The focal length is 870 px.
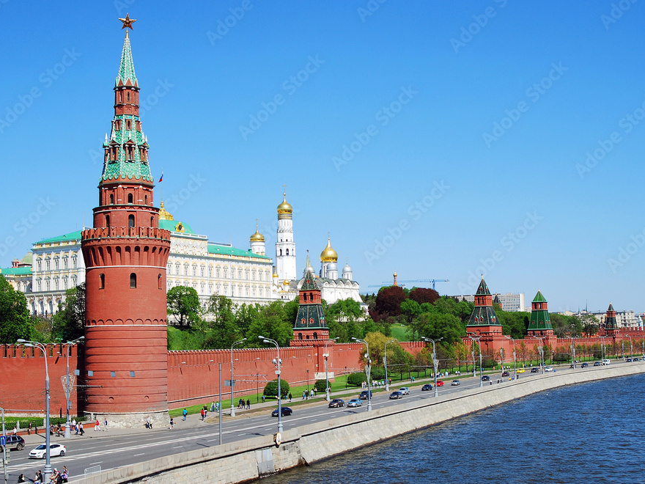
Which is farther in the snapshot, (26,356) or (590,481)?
(26,356)

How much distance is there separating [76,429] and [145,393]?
5.46 metres

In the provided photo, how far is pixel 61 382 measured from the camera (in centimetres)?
6478

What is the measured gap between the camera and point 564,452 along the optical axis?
56.7 m

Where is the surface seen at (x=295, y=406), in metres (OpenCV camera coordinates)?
(-2.23, 13.71, 72.82)

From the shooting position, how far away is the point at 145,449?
1865 inches

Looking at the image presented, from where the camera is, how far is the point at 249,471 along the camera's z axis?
46.1 meters

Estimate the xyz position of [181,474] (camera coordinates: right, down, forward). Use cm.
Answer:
(-646, 1062, 4004)

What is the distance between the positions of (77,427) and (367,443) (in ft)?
62.2

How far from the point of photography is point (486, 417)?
76.0 metres

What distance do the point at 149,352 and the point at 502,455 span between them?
24.7 m

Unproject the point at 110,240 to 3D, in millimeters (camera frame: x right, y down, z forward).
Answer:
(-14670, -76, 60462)

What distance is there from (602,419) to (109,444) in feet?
141

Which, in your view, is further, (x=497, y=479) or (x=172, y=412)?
(x=172, y=412)

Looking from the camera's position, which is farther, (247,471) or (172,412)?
(172,412)

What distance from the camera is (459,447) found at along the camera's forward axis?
5836 cm

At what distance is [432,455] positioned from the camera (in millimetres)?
55051

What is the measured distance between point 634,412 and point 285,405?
31.6 meters

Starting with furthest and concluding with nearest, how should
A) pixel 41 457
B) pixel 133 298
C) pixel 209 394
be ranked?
pixel 209 394
pixel 133 298
pixel 41 457

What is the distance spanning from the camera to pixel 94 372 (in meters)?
60.6

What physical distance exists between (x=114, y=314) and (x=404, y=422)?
2254cm

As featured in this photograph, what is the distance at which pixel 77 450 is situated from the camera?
47929 mm

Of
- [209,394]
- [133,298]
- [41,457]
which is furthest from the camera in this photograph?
[209,394]
